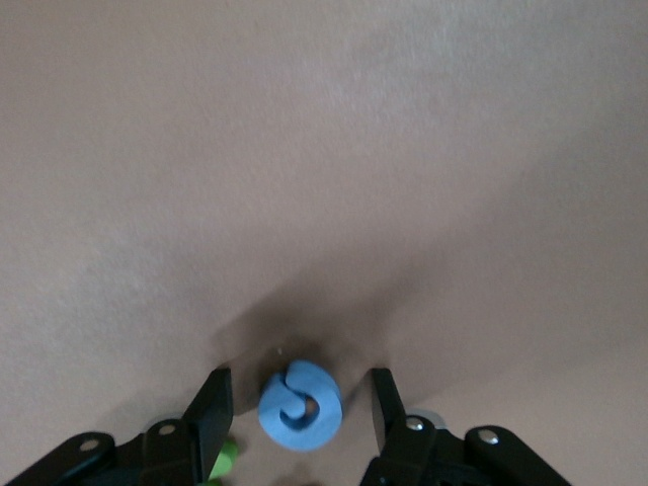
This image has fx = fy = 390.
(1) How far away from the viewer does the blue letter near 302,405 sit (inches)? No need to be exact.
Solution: That's 6 in.
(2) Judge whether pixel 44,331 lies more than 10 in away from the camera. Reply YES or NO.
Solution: NO
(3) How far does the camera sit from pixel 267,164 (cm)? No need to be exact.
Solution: Roughly 14 cm from the viewpoint.
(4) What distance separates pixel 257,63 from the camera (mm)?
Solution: Close to 136 mm.
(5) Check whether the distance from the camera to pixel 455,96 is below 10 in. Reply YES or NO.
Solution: YES
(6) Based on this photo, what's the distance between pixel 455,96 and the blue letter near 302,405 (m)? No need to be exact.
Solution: Looks like 0.13 m.
